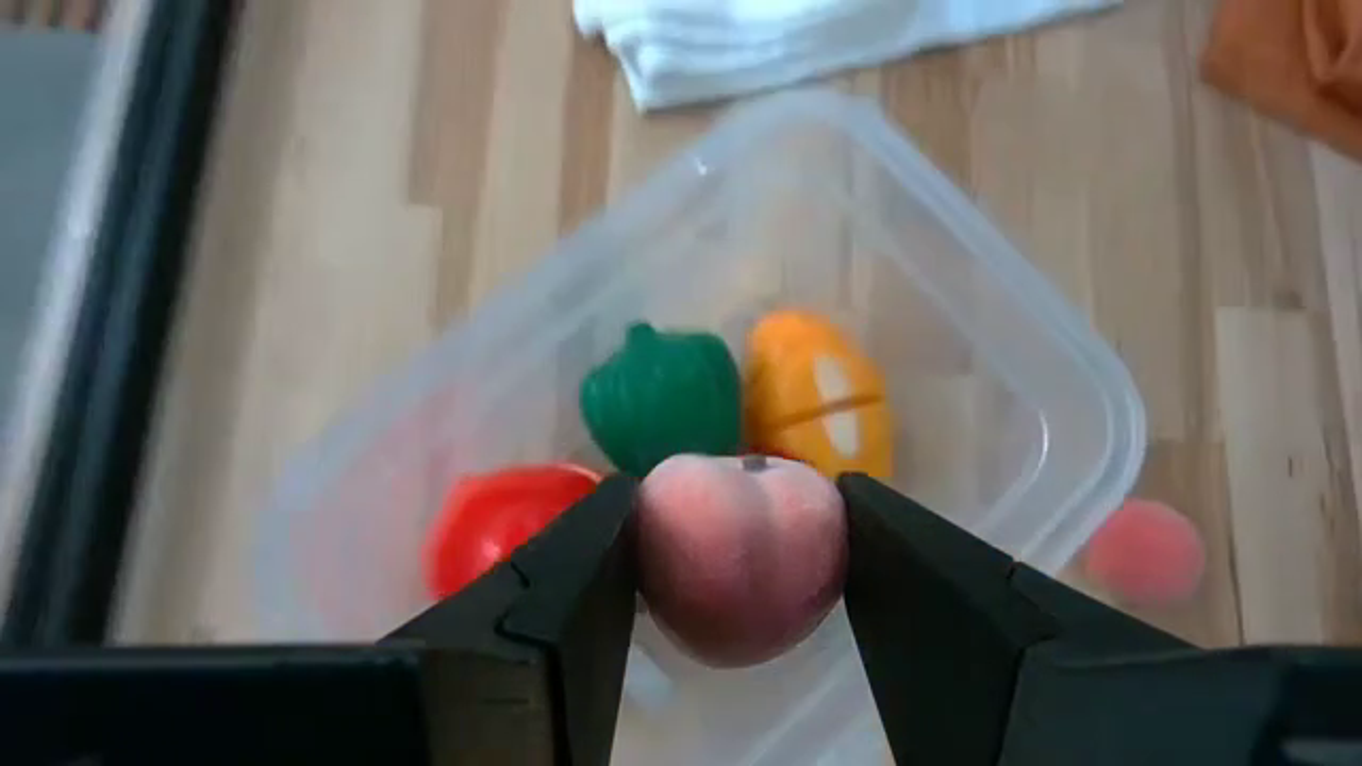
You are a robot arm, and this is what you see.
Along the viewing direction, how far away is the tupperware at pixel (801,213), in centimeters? 24.7 cm.
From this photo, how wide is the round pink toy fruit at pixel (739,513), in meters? 0.028 m.
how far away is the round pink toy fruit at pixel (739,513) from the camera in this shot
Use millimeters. 90 mm.
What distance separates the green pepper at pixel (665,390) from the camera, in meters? 0.191 m.
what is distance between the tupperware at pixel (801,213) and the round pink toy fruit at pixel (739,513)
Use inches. 7.0 in.
